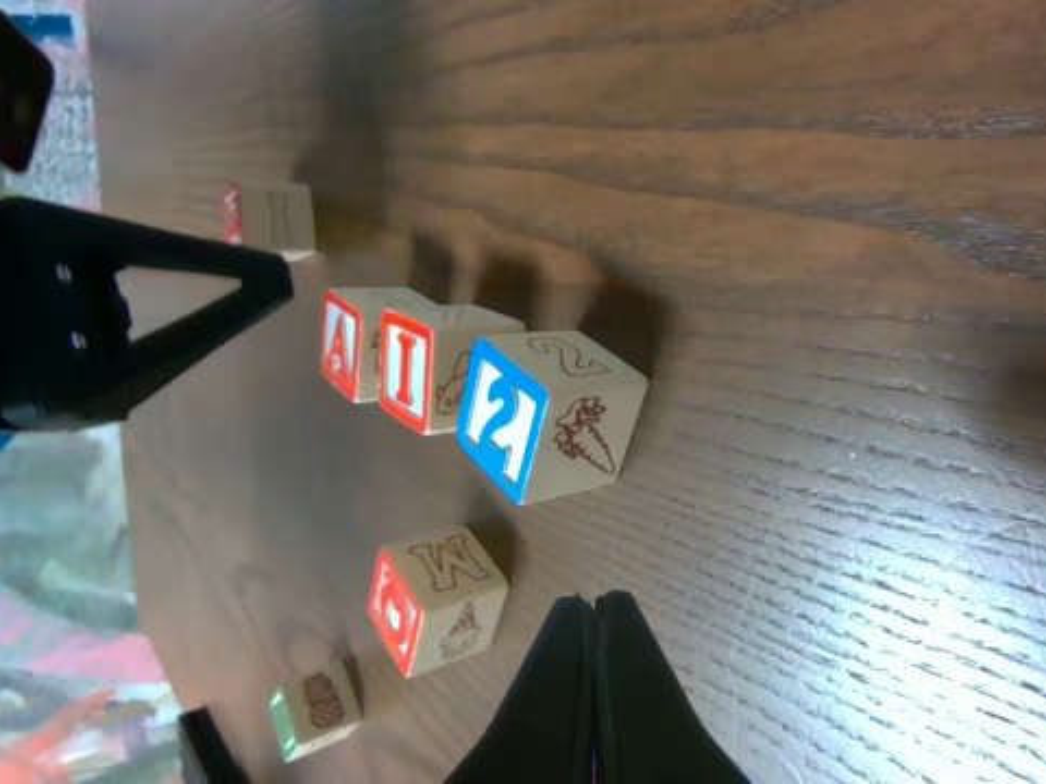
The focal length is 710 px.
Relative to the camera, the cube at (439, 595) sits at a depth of 20.5 cm.
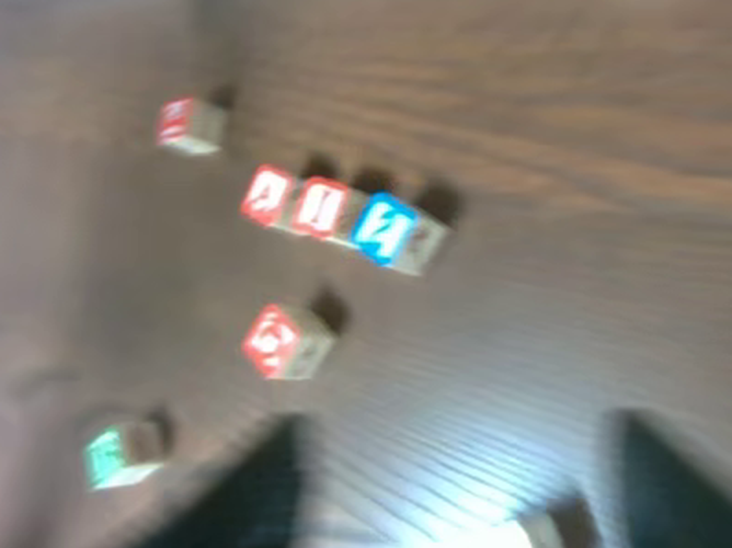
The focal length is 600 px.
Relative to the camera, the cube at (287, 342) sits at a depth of 31.2 cm.
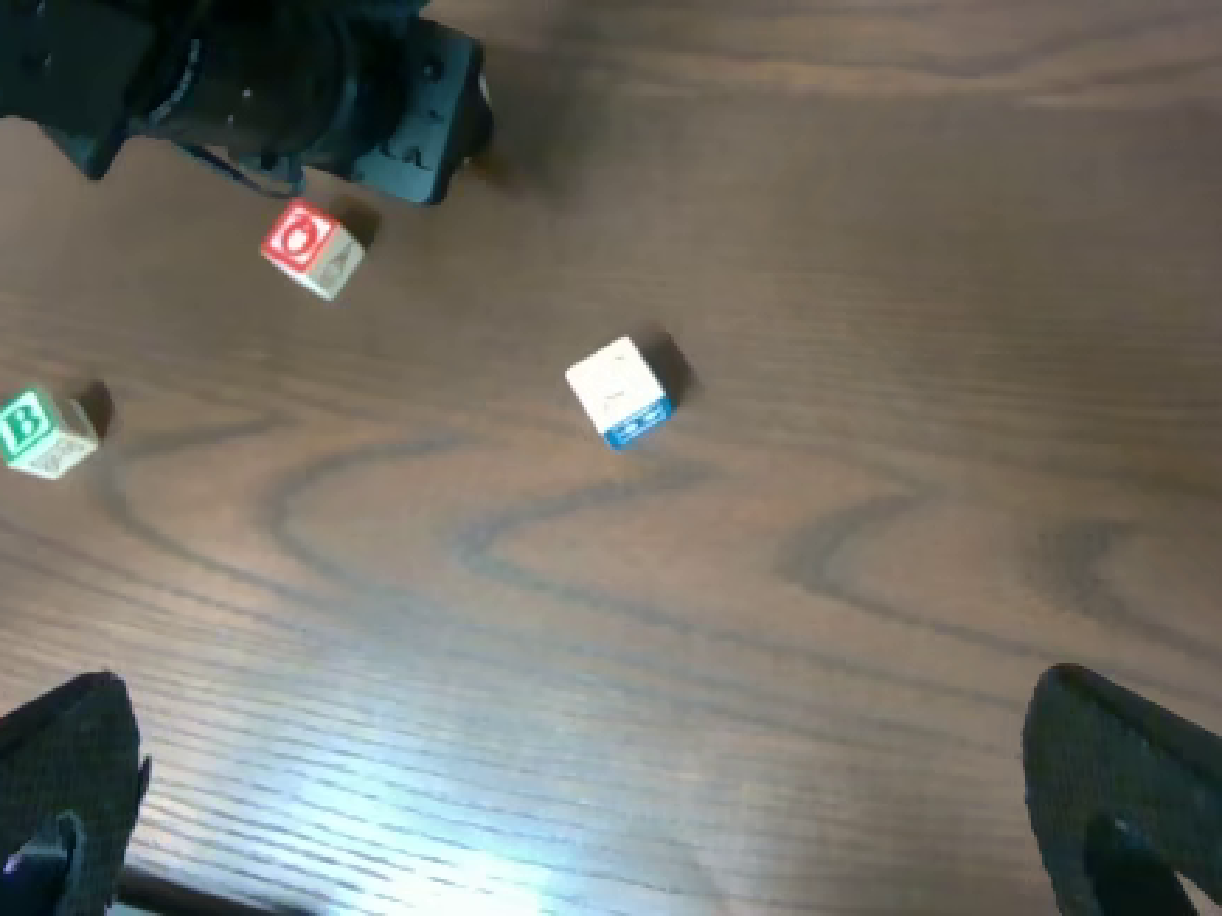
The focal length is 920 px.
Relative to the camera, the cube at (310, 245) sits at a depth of 41.6 cm.
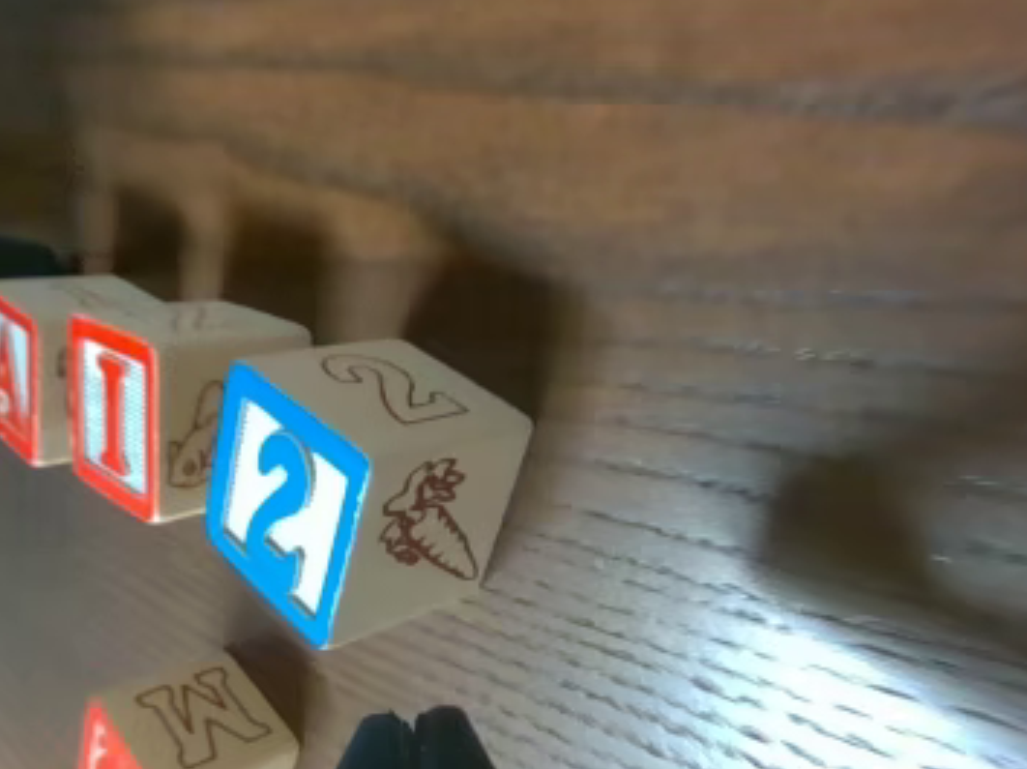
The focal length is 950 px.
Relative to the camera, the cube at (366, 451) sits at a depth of 10.9 cm.
